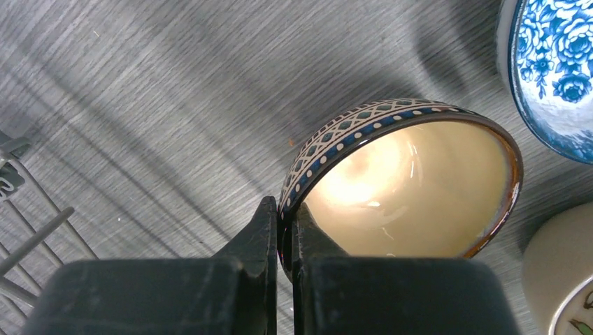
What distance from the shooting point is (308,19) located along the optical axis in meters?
0.155

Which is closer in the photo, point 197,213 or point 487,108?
point 487,108

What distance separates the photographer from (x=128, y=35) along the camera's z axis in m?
0.161

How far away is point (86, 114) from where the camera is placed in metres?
0.182

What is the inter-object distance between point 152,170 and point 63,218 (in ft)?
0.275

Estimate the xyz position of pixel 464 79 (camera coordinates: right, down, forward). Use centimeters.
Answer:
(9.4, -5.0, 16.5)

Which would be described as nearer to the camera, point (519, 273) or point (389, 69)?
point (389, 69)

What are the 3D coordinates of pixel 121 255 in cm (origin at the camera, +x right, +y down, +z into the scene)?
(-13.2, 6.5, 23.1)

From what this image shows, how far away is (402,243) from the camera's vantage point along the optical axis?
6.71 inches

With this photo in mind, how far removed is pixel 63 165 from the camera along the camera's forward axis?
0.198 meters

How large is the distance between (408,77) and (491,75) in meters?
0.045

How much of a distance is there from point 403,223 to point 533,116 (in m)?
0.082

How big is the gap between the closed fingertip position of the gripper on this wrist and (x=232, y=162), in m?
0.061

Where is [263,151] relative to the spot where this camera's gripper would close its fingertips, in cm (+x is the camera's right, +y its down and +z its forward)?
(-1.5, -3.0, 3.9)

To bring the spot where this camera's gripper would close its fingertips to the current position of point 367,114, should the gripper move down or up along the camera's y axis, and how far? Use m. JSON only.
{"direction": "up", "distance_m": 0.040}

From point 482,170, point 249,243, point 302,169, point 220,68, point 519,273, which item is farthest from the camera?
point 519,273

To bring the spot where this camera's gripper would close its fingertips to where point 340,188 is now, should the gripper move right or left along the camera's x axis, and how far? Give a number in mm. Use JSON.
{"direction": "right", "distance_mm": 30}

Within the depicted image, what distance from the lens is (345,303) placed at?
0.102 feet

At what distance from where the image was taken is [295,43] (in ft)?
0.525

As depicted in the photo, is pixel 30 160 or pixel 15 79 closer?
pixel 15 79

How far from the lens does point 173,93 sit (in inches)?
6.86

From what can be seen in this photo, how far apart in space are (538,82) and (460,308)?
6.53 inches

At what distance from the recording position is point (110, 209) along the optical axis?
21.3 centimetres

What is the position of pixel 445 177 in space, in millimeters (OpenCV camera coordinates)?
(81, 3, 160)

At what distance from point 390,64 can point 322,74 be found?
1.45 inches

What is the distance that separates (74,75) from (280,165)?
0.130 meters

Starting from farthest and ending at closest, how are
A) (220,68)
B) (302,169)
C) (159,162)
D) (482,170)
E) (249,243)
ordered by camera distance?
(159,162) → (220,68) → (482,170) → (302,169) → (249,243)
